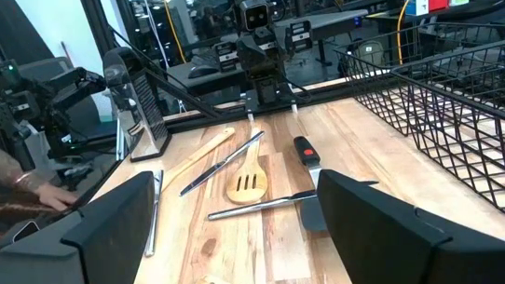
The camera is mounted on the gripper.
To line the gripper up with the wooden slotted spoon at (x=247, y=183), it should move 2 in to the right and 7 in down.
The distance from the camera to the wooden slotted spoon at (x=247, y=183) is 18 in.
Counting only the direction the gripper points, the silver knife at (x=211, y=170) is ahead of the jaw tips by 15 in.
The silver knife at (x=211, y=170) lies to the gripper's left.
